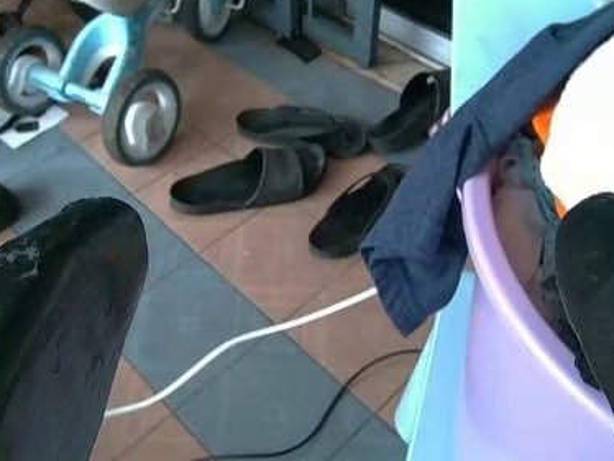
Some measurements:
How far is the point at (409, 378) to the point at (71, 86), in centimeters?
77.7cm
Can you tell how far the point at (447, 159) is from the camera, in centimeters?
33.6cm
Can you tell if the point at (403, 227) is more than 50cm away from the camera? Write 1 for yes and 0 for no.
0
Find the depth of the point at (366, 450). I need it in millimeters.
863mm
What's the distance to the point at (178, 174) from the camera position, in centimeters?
116.0cm
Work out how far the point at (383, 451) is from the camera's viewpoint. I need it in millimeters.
862mm
